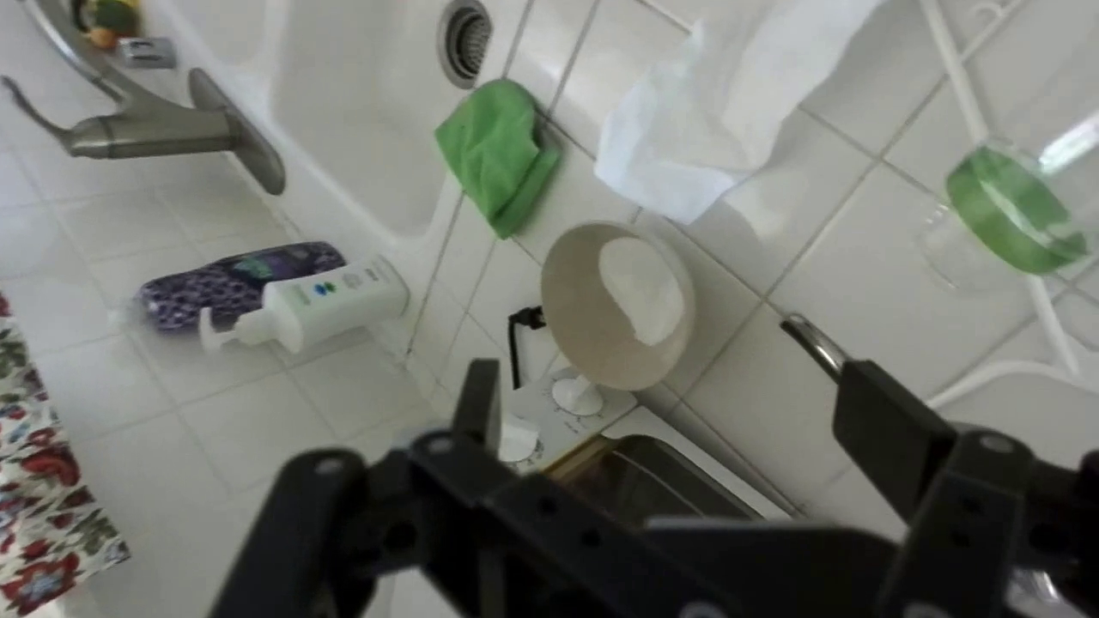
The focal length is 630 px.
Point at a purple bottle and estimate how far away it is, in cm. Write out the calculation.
Location: (219, 286)
Opposite edges: (148, 314), (341, 255)
Size in pixels = √((341 - 148)² + (314 - 255)²) = 202 px
Physical size ≈ 21.6 cm
Distance from the camera = focal length · physical size / size in pixels = 630 · 21.6 / 202 = 67.4 cm
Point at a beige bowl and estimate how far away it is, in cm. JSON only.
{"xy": [623, 363], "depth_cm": 46.4}
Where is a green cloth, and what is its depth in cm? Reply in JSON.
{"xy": [501, 166], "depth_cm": 51.6}
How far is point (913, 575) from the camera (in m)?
0.075
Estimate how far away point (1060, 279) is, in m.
0.318
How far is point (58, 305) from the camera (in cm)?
65.3
